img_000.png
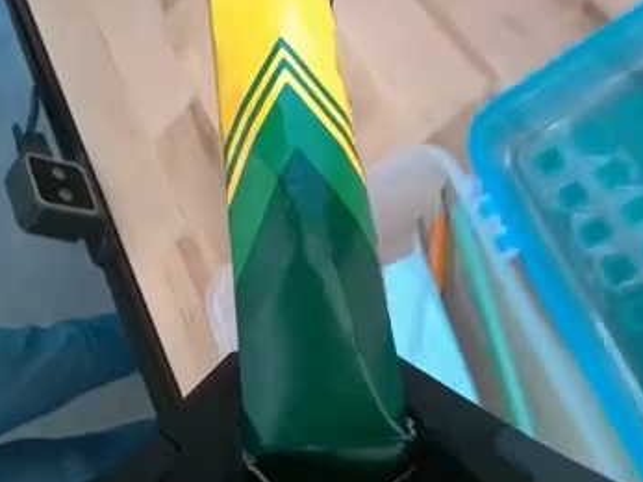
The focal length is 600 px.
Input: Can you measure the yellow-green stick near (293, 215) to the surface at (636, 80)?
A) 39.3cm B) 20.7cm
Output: B)
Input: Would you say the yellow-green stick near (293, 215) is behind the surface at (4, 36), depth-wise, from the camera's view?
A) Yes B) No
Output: B)
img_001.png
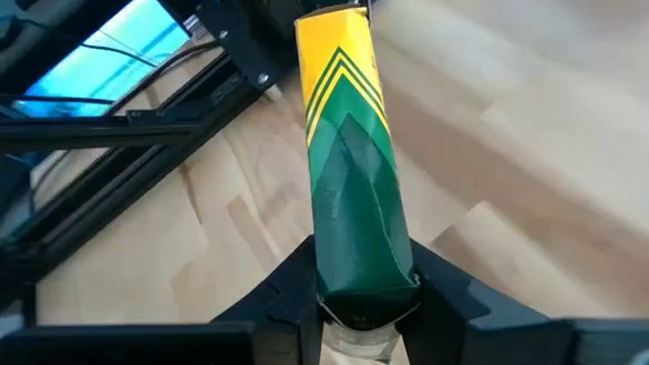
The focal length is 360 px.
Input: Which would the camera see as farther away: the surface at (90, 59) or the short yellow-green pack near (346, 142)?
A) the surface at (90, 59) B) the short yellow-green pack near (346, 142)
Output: A)
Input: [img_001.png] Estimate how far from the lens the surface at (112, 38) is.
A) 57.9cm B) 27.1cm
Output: A)
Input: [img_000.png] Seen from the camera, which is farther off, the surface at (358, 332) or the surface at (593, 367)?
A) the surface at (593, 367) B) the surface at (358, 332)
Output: A)
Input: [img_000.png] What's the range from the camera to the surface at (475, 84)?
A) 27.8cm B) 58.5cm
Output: A)
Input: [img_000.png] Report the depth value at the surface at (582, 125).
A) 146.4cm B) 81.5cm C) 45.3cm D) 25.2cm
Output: D)
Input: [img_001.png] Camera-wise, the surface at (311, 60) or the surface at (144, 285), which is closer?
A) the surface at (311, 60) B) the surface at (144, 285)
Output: A)
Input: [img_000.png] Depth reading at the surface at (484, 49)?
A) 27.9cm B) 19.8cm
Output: A)
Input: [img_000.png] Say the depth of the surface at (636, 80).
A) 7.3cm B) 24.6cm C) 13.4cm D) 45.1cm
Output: B)
